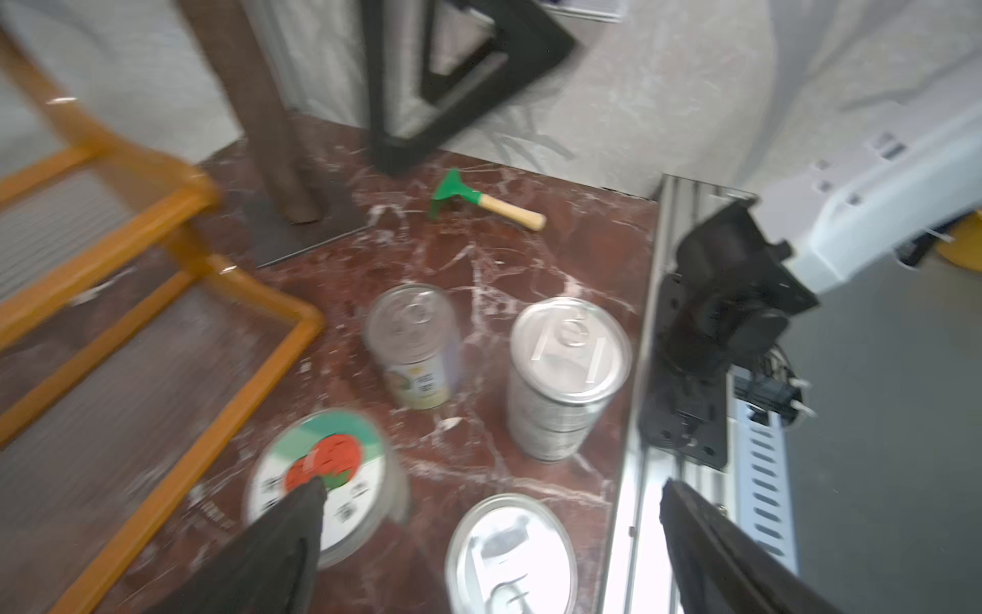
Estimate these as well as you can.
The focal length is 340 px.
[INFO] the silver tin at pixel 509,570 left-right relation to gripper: right
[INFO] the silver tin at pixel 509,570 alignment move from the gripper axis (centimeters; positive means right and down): (1, 14)
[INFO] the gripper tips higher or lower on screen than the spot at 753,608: higher
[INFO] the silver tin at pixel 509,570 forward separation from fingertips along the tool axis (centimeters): 6
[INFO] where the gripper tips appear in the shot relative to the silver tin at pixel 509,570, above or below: above
